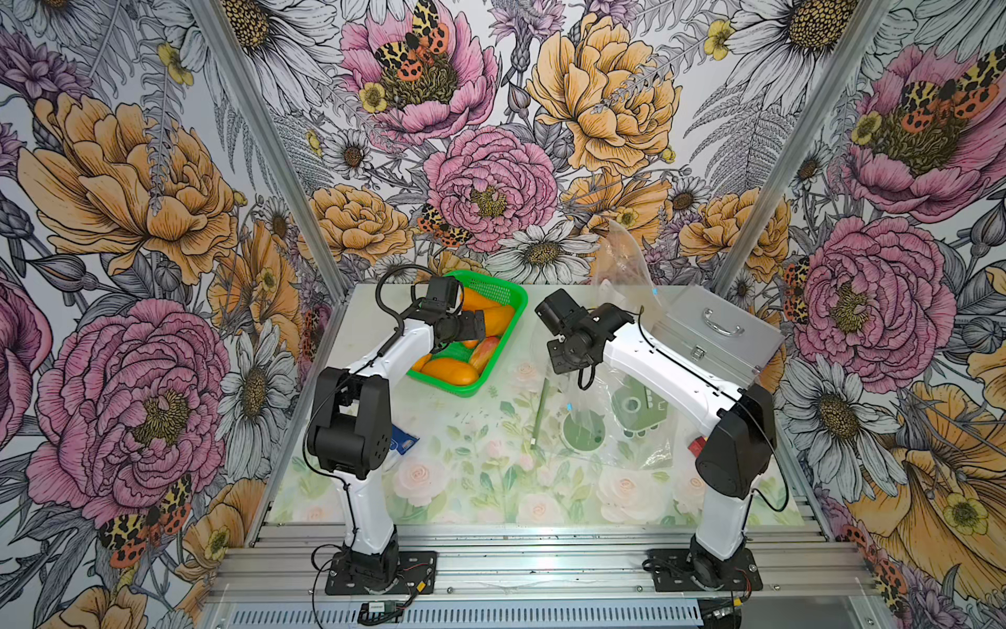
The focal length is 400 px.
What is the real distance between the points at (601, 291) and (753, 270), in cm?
46.1
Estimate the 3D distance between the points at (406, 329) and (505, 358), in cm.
44.2
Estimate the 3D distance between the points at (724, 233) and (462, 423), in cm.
89.4
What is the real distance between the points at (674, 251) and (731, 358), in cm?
40.9
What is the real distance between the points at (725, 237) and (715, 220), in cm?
7.5
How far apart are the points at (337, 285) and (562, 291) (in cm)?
84.1
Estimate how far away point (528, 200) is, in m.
1.040
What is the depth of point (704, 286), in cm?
127.8
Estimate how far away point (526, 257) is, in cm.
119.0
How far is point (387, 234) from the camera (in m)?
1.119
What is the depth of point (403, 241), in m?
1.139
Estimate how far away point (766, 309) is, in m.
1.061
